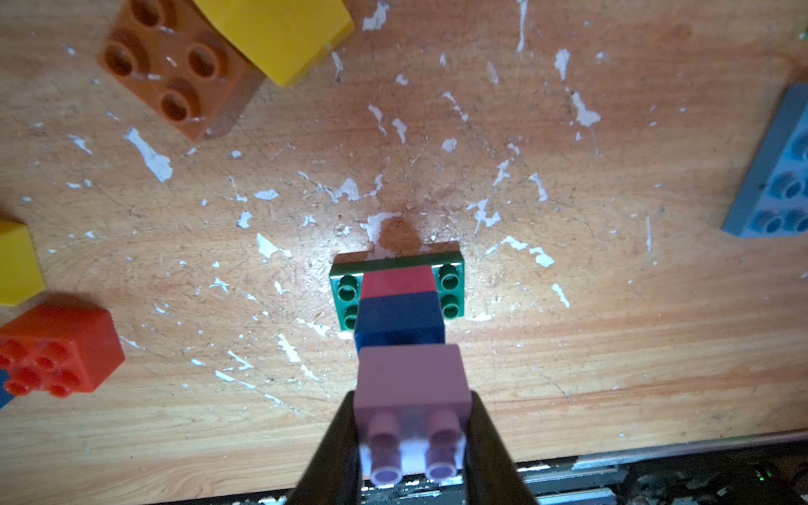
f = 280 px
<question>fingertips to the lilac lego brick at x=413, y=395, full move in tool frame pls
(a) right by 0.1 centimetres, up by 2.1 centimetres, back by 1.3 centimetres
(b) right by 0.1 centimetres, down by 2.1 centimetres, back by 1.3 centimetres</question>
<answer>(a) right by 0.1 centimetres, up by 2.1 centimetres, back by 1.3 centimetres</answer>
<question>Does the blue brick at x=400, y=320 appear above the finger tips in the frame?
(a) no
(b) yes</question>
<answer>(b) yes</answer>
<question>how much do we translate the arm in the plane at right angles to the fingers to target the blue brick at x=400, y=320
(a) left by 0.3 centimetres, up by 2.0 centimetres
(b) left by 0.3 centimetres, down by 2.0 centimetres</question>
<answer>(a) left by 0.3 centimetres, up by 2.0 centimetres</answer>
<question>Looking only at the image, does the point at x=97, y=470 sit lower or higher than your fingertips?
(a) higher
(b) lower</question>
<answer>(b) lower</answer>
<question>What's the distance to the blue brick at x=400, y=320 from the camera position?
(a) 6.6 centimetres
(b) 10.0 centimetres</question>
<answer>(b) 10.0 centimetres</answer>
